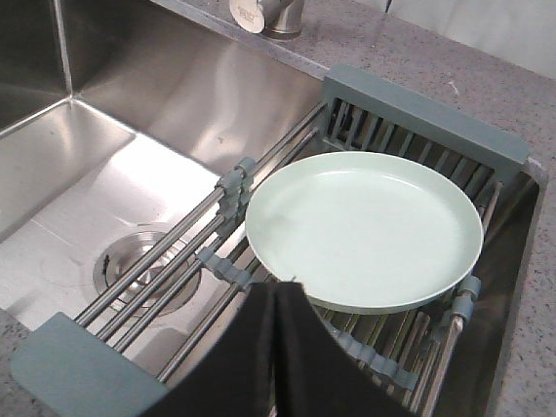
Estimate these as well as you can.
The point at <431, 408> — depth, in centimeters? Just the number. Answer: 25.1
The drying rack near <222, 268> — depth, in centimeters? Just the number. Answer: 33.1
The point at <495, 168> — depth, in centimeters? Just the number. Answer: 40.9
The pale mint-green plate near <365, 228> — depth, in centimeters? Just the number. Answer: 38.2
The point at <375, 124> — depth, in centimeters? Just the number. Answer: 44.5
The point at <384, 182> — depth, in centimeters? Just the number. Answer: 41.5
